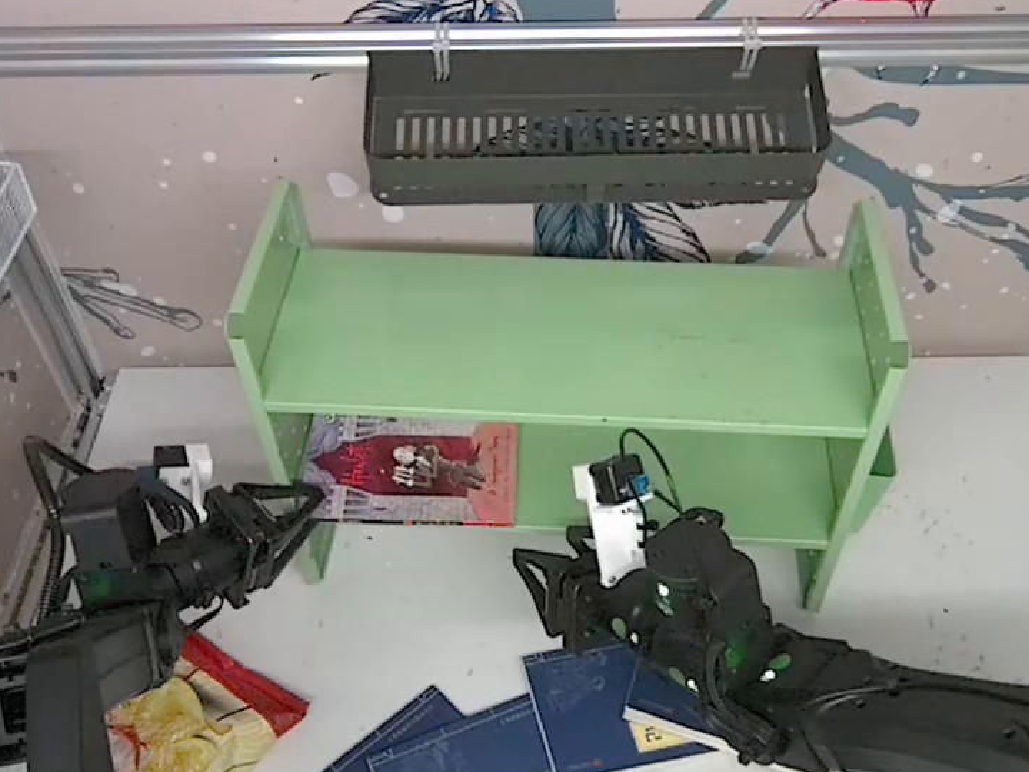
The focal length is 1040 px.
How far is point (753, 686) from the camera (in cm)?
66.7
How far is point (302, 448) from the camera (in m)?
0.986
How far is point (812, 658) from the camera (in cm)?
66.4
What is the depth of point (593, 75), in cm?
94.7
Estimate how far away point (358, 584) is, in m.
1.047
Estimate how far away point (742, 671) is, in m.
0.670
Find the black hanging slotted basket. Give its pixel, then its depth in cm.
(443, 123), 95.3 cm
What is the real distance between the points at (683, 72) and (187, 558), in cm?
60.6
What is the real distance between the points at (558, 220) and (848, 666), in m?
0.641
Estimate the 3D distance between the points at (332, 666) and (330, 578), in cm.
10.1
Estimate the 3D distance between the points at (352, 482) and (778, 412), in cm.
39.3
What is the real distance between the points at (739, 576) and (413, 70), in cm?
55.8
